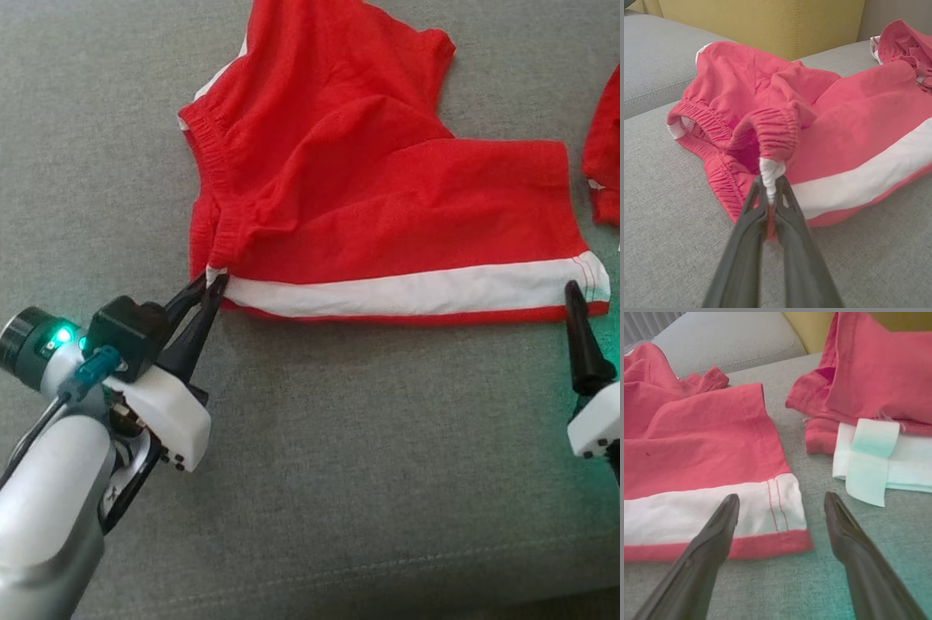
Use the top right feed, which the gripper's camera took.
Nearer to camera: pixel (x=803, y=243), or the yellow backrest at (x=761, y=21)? Pixel (x=803, y=243).
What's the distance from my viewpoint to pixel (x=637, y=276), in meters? 0.121 m.
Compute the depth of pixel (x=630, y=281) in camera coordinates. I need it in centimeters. 11.9 cm.
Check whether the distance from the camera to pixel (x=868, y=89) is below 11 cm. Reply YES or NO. NO.
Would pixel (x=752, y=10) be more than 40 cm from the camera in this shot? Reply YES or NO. YES.
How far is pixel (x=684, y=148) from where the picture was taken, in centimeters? 21.1 cm.
